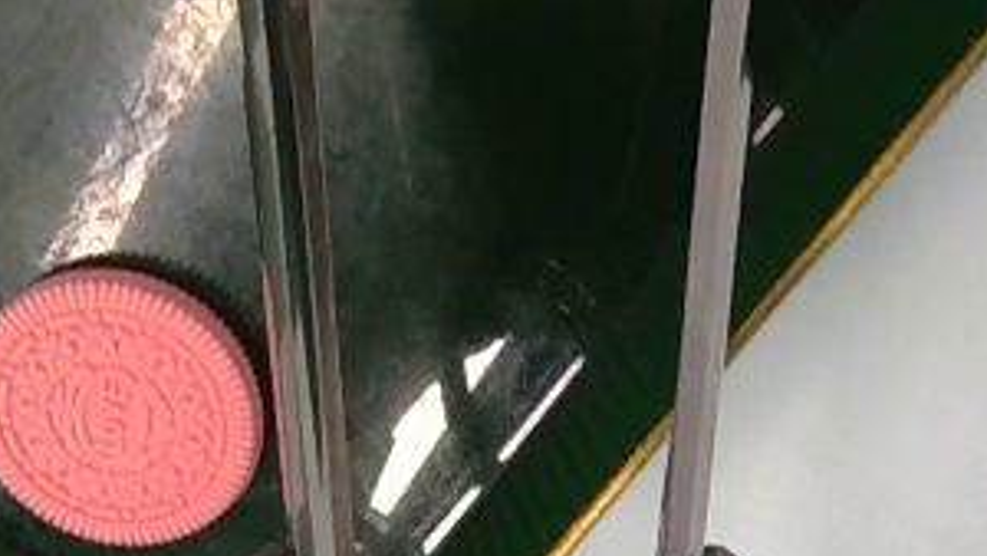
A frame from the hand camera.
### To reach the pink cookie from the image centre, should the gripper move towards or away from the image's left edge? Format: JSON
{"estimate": "towards"}

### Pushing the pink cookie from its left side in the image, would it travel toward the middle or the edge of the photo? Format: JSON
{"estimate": "the middle"}

